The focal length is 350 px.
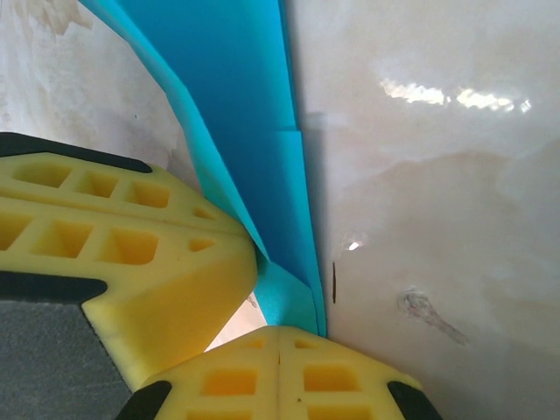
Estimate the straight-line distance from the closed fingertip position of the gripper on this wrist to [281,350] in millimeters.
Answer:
18

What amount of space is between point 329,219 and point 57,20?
0.464 feet

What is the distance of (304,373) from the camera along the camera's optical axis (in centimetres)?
6.8

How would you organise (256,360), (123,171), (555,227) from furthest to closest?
(123,171) > (256,360) > (555,227)

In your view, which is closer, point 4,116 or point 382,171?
point 382,171

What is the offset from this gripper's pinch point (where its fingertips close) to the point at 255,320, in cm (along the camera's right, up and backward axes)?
(-0.8, 0.4, -0.7)

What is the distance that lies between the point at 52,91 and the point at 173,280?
0.14 m

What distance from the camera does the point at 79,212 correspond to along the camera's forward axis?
72mm

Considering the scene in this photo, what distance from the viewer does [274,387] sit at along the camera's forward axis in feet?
0.20

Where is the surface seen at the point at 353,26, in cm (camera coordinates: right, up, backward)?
(1.3, 3.3, -6.1)

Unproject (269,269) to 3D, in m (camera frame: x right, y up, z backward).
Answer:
(-0.003, -0.014, -0.085)

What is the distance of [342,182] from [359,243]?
0.51 inches

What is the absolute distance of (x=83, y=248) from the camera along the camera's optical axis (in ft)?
0.21

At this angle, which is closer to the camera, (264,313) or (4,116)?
(264,313)

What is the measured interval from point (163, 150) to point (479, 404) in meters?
0.10

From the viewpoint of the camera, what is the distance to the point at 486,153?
5.2cm

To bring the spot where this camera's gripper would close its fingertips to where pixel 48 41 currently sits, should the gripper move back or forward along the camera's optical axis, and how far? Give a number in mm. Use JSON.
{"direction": "forward", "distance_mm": 54}

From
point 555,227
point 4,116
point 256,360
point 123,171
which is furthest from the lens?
point 4,116

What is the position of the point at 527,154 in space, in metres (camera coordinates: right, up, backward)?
(0.036, 0.009, -0.049)

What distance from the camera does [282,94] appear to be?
70mm

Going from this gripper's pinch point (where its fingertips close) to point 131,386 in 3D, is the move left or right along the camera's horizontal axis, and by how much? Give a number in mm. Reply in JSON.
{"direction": "left", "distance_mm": 29}

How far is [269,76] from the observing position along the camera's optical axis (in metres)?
0.07

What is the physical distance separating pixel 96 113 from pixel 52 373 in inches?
4.11

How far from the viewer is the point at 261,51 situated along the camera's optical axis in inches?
2.68

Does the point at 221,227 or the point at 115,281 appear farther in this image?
the point at 221,227

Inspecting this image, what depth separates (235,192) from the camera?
81mm
